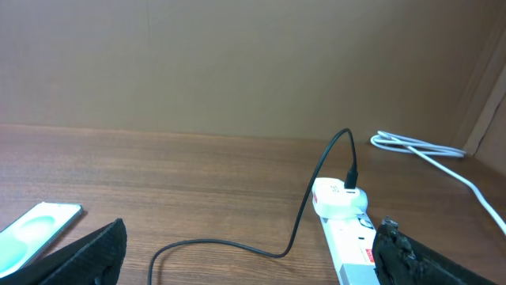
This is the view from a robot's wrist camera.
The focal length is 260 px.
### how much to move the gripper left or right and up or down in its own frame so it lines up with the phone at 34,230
left by 27.3 cm; down by 16.3 cm

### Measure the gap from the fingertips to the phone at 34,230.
36.1 cm

